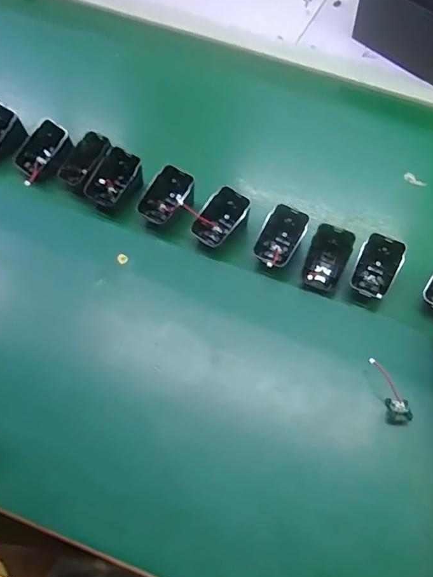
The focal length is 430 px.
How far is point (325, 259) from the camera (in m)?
0.460
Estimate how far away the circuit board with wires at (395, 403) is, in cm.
40.3
